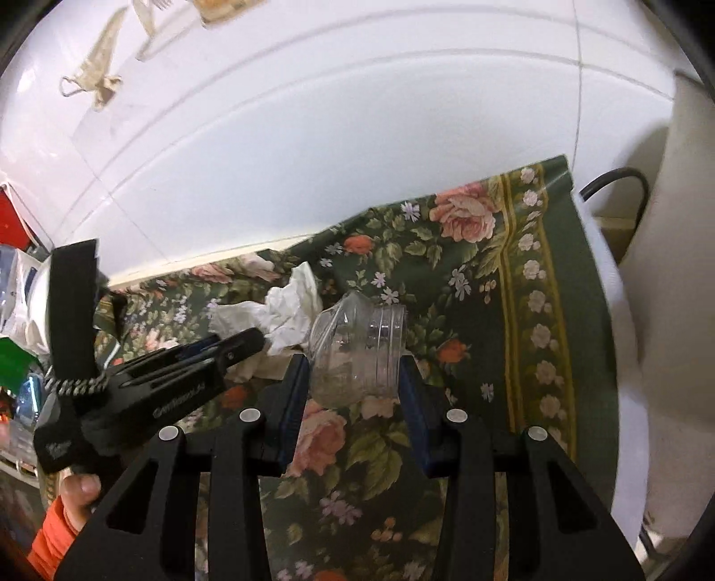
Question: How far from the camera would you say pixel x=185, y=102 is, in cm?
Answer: About 13.9 centimeters

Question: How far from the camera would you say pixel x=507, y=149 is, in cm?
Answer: About 14.5 centimeters

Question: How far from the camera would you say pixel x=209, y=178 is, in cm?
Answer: About 20.2 centimeters

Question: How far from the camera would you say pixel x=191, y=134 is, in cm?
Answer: About 16.4 centimeters

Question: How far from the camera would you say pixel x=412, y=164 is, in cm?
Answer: About 17.4 centimeters

